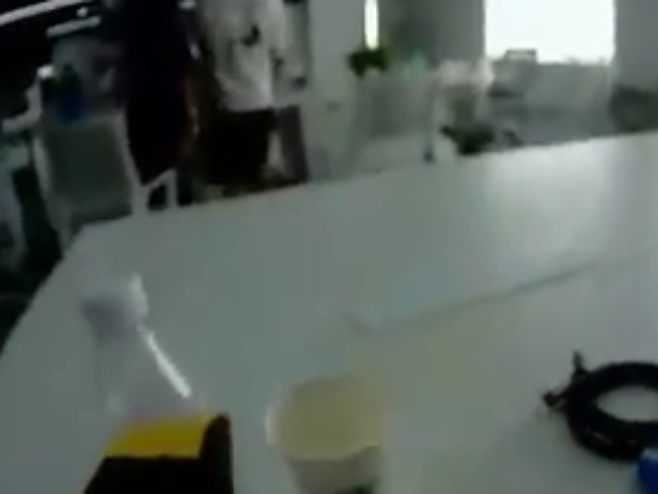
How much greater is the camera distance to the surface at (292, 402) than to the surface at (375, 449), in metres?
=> Something like 0.04 m.
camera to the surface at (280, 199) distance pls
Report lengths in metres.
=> Looks like 0.96 m.
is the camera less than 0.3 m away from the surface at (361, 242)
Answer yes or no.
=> no
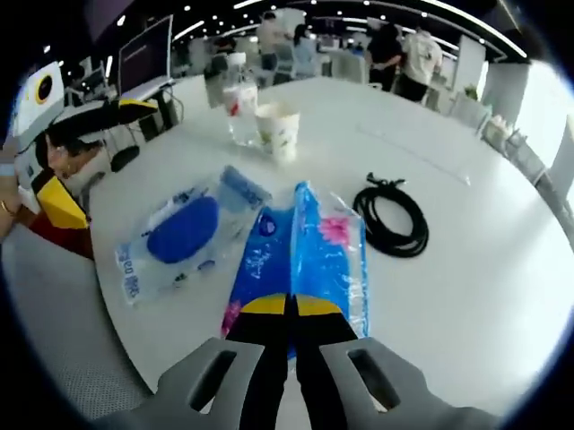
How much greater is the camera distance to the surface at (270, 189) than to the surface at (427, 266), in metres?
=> Something like 0.08 m.
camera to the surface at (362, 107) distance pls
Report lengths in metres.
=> Looks like 0.50 m.
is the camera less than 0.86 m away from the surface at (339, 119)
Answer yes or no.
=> yes
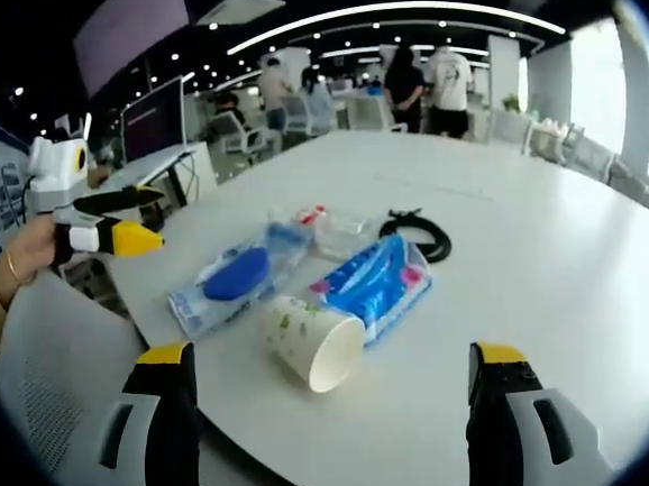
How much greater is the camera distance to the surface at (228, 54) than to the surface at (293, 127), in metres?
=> Something like 0.70 m.
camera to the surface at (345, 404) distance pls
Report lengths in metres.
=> Looks like 0.17 m.
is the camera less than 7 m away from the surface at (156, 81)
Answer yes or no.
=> yes
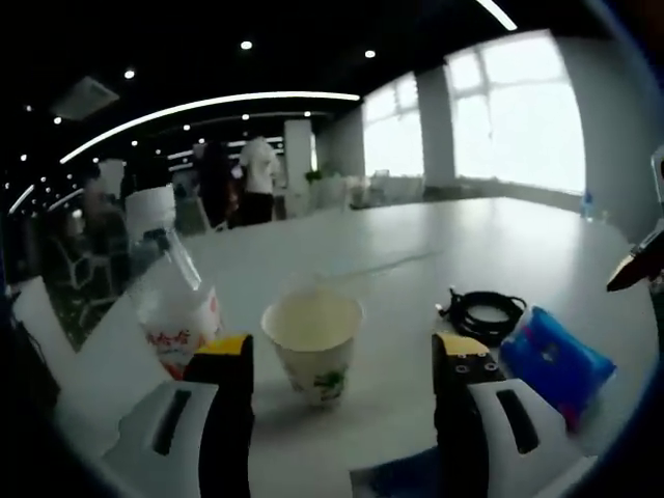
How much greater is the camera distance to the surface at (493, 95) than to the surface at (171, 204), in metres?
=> Something like 1.45 m.
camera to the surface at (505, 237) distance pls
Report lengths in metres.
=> Looks like 0.51 m.
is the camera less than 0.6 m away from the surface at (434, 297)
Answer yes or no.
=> yes
